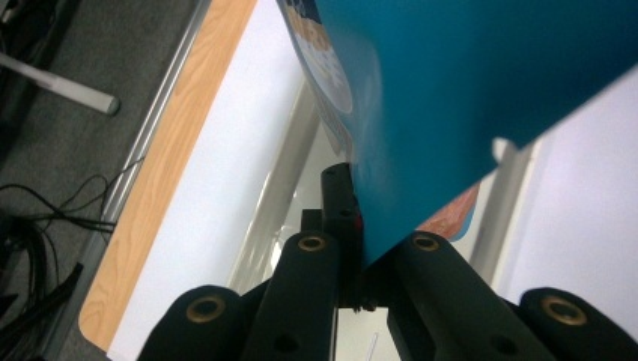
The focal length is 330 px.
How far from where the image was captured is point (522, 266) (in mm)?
264

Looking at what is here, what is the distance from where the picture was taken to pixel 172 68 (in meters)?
1.24

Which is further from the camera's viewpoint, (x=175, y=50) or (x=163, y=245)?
(x=175, y=50)

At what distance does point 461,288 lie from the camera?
0.06 meters

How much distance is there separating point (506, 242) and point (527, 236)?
1.7cm

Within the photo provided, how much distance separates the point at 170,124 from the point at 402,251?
1.346 ft

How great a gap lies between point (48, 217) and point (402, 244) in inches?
63.61

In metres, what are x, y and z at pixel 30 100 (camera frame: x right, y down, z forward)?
(-1.269, -0.356, 1.426)

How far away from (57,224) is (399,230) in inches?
62.10

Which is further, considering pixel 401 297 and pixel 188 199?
pixel 188 199

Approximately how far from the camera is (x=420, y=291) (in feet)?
0.21

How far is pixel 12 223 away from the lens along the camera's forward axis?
1.29 meters

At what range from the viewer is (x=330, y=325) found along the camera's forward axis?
2.13 inches

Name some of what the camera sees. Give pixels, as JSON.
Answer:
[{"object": "bag", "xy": [467, 91]}]

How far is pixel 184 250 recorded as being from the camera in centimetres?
35.1

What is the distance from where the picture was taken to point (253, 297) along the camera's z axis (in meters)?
0.07

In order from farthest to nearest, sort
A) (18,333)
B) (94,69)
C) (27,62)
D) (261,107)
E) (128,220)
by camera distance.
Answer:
(27,62), (94,69), (18,333), (128,220), (261,107)

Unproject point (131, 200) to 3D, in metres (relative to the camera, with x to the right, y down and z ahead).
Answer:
(-0.237, 0.025, 0.411)
